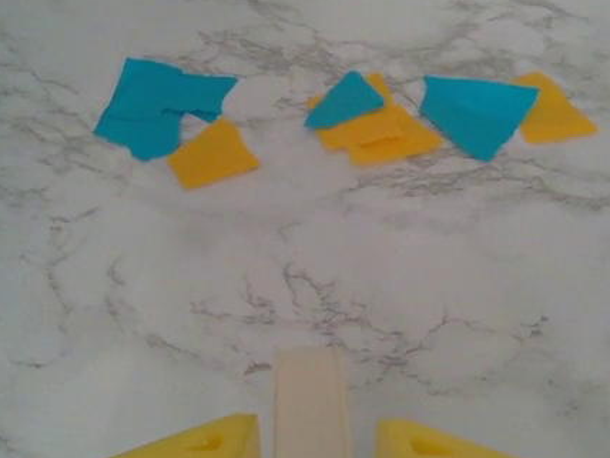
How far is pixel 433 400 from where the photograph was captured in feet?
0.925

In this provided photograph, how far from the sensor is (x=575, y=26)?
0.440 m

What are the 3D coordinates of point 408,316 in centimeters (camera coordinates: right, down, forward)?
(5.7, 4.8, 30.8)

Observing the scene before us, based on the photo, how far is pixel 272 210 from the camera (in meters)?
0.349

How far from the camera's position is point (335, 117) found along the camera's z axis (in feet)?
1.268

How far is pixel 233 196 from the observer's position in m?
0.355

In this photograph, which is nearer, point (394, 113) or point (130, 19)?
point (394, 113)

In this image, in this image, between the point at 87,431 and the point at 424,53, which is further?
the point at 424,53

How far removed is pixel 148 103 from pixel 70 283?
0.145 metres

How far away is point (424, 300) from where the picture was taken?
31.2cm

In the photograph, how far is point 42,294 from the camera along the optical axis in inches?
12.58

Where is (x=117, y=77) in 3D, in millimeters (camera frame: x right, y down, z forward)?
(-139, -112, 418)

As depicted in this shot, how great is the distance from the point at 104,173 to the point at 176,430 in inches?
6.93

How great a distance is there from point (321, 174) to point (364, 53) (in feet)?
0.402

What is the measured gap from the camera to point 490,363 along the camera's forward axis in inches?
11.49

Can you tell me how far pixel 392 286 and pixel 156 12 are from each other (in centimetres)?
30.6

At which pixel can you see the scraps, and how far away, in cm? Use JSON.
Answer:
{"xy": [347, 127], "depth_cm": 38.3}

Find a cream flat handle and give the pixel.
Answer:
(315, 428)
